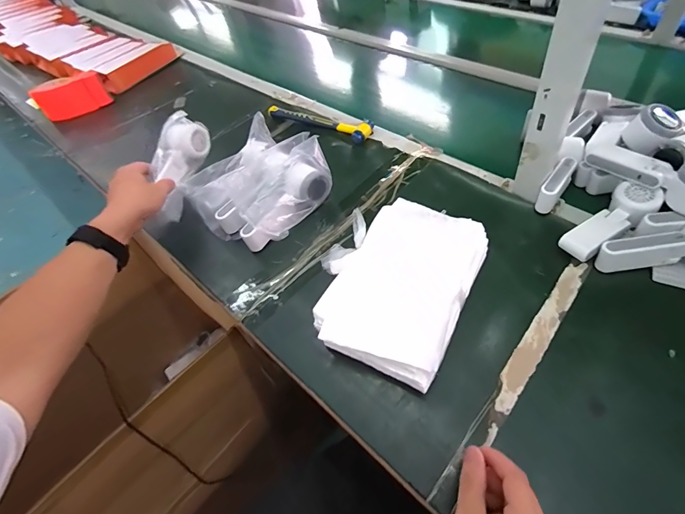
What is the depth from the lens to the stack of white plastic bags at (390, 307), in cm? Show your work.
Opposite edges: (438, 211), (364, 363)
Real size across the view ~ 22.0 cm
Size in pixels = sqrt((438 - 364)**2 + (363 - 211)**2) = 169 px
Focal length ~ 360 px
Distance from the camera = focal length * real size / size in pixels = 360 * 22.0 / 169 = 46.9 cm
